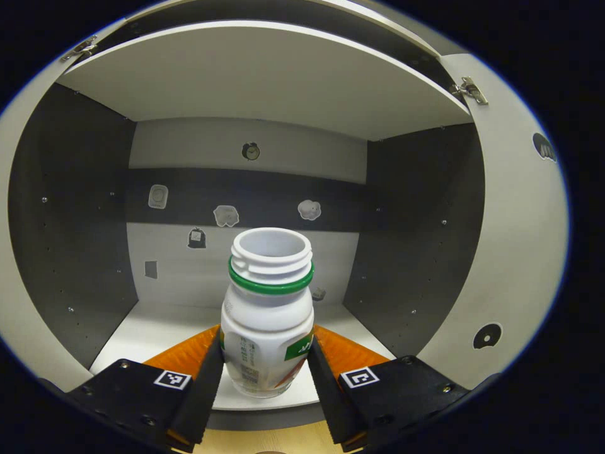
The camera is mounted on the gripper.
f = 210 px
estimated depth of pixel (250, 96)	9.2 inches
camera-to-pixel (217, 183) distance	13.2 inches
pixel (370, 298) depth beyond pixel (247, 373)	11.4 inches
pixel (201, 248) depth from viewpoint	13.5 inches
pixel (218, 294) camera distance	14.5 inches
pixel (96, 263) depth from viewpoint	7.0 inches
